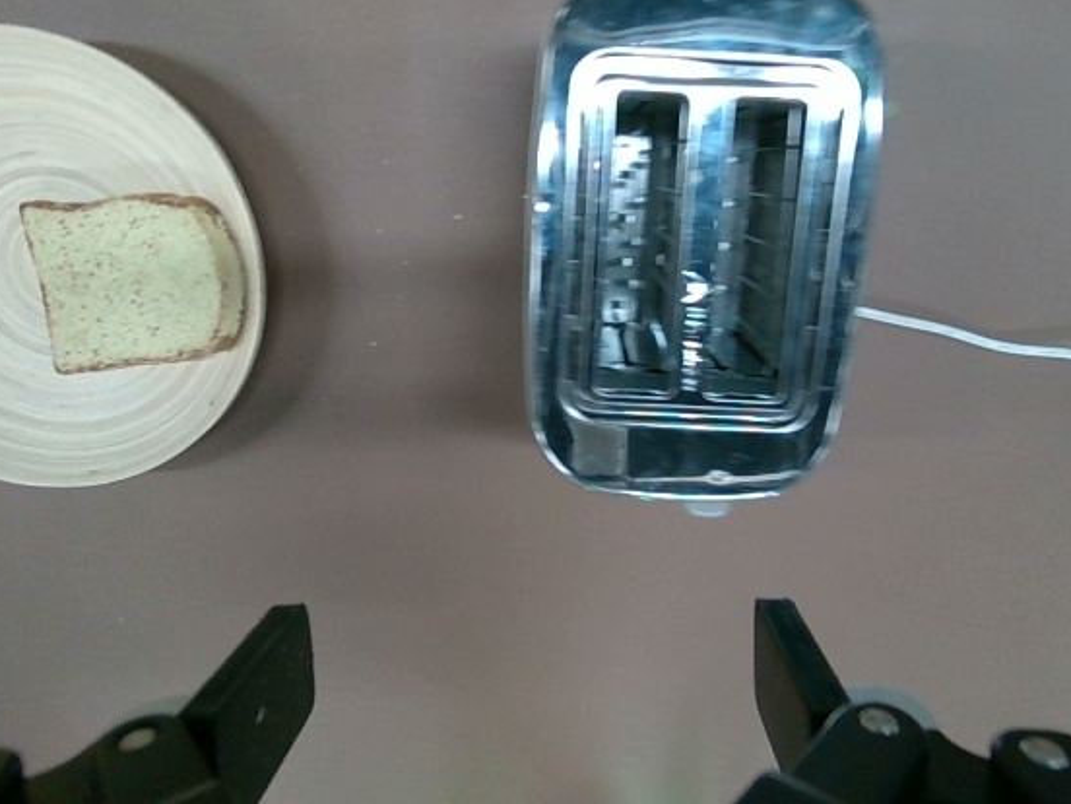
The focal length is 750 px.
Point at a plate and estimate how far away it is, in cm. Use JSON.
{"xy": [59, 123], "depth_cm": 48.3}
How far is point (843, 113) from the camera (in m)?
0.329
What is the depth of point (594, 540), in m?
0.571
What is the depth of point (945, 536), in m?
0.569
